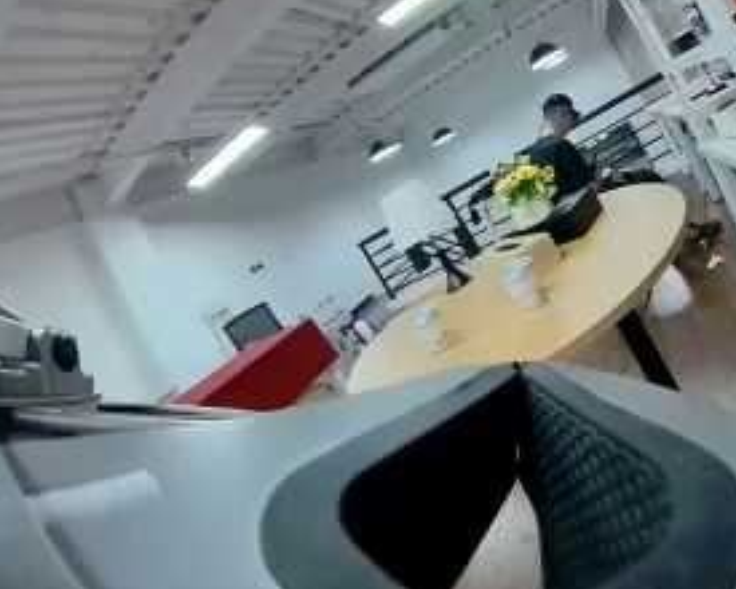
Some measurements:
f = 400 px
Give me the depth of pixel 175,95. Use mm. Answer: 2941mm
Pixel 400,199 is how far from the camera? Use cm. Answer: 115.7cm
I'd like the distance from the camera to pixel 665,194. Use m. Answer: 0.748m
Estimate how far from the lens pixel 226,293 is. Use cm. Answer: 506.5cm
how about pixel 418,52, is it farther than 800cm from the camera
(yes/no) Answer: no
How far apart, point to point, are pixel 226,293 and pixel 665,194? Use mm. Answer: 4903mm
